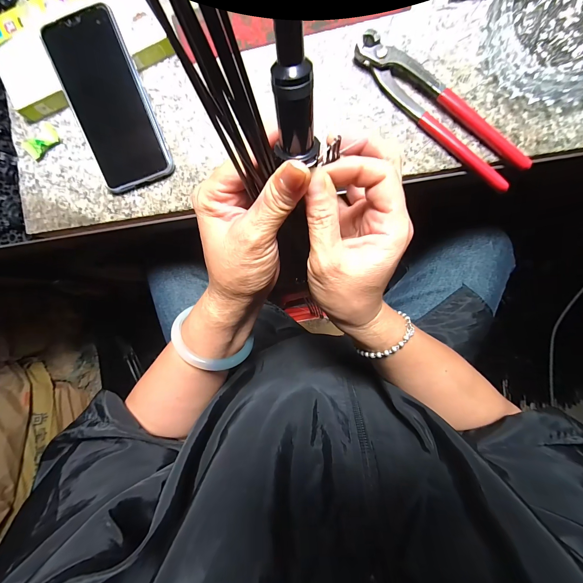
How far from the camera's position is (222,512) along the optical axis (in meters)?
0.157

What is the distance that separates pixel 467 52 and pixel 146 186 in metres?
0.353

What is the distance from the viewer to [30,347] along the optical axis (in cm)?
93.5

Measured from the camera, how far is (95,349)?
109.6 centimetres

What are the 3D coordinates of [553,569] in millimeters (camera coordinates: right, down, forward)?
(128, 136, 131)

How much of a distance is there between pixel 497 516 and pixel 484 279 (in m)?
0.328

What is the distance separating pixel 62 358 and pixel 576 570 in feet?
4.424

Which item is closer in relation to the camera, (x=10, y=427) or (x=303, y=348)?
(x=303, y=348)

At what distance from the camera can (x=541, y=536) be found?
14.2 centimetres

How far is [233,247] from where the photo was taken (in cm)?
16.3

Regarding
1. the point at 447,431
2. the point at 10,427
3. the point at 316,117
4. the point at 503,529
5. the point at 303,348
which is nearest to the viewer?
the point at 503,529

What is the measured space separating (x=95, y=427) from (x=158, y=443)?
55 mm

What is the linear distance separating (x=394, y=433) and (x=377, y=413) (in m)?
0.029

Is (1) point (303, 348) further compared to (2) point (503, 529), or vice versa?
(1) point (303, 348)

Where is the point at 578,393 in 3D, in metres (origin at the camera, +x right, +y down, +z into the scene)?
(1.157, 0.412, 1.080)

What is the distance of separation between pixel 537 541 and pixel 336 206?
0.209 m

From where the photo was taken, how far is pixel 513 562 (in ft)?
0.455

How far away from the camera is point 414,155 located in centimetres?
27.0

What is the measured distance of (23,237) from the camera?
12.35 inches

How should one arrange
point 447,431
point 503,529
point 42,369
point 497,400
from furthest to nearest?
point 42,369 → point 497,400 → point 447,431 → point 503,529

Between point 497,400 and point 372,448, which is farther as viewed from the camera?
point 497,400

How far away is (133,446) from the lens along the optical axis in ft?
0.726

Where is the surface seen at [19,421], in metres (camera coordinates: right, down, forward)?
(-0.897, 0.429, 0.885)
